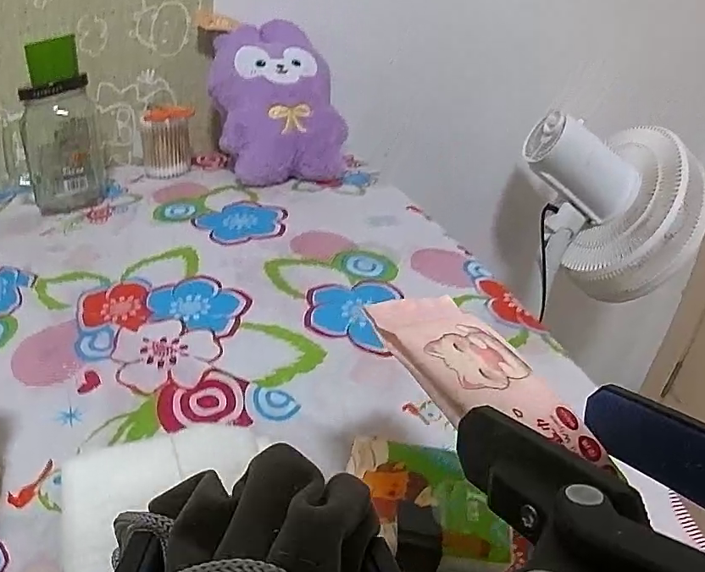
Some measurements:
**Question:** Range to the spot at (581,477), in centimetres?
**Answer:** 8.5

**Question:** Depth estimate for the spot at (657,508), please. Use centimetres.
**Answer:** 22.4

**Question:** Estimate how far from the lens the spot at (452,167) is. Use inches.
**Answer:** 31.1

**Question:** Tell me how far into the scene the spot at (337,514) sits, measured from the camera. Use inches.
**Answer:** 3.7

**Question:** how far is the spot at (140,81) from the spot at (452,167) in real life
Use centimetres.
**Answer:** 46.1

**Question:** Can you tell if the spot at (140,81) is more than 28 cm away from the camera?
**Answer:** Yep.

